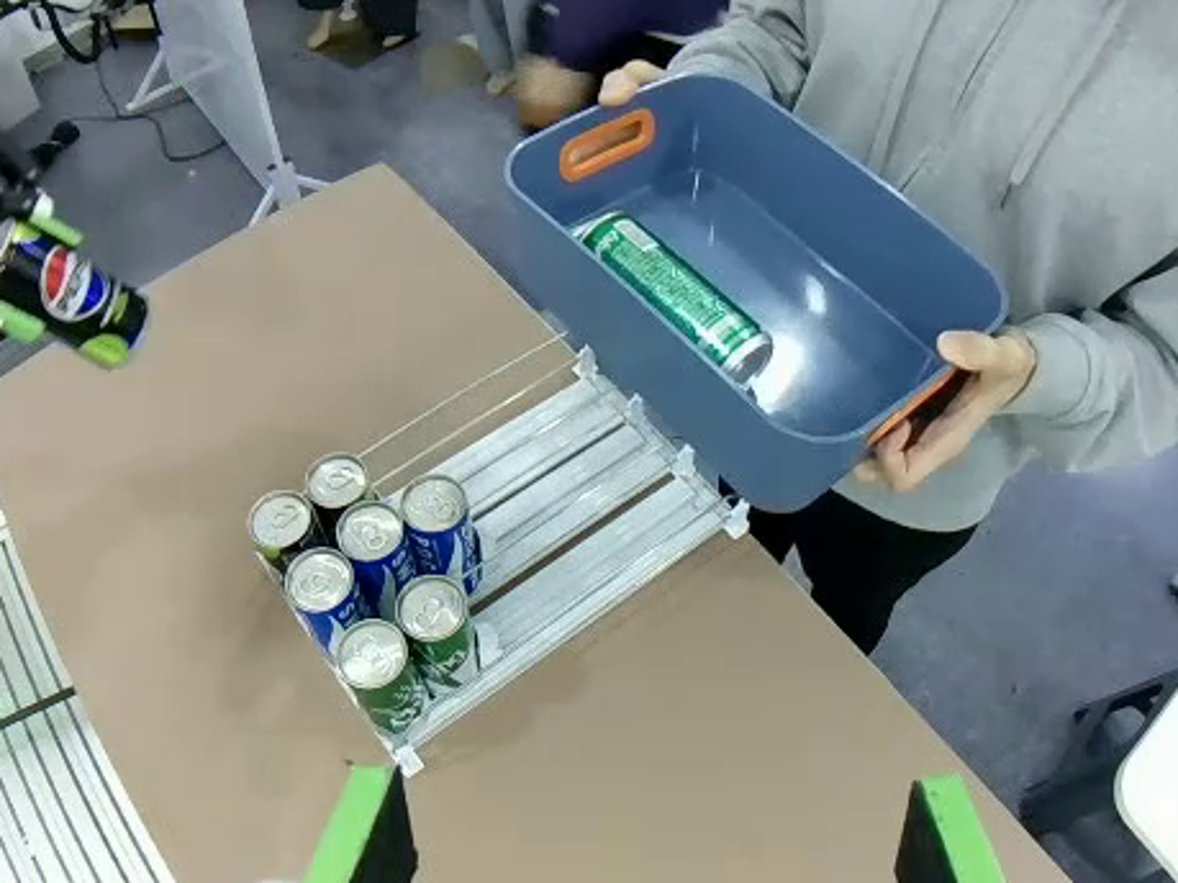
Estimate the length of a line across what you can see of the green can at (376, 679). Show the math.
Actual span ≈ 4.8 cm
Endpoints: (352, 695), (409, 659)
Span in pixels = √((409 − 352)² + (695 − 659)²) = 67 px
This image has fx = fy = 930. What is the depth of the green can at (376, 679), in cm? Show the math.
Depth = focal length × actual span ÷ span in pixels = 930 × 4.8 ÷ 67 = 66.6 cm
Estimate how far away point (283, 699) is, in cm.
74.8
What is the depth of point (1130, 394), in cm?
58.4
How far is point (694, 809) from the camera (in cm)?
73.0
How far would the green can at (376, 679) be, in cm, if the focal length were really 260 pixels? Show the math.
Depth = focal length × actual span ÷ span in pixels = 260 × 4.8 ÷ 67 = 18.6 cm
